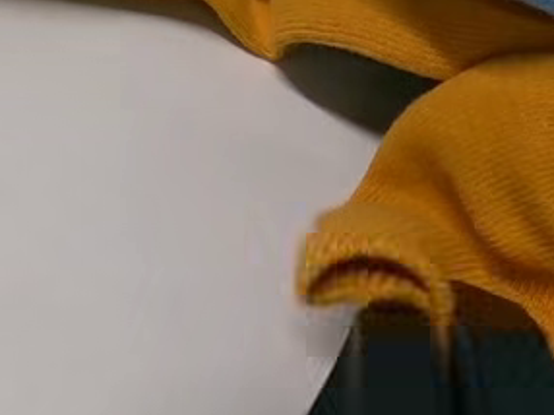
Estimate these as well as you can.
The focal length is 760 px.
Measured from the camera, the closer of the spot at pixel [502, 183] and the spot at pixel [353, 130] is the spot at pixel [502, 183].
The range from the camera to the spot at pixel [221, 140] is 13.2 cm.
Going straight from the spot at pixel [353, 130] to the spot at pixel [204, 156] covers 2.7 cm.
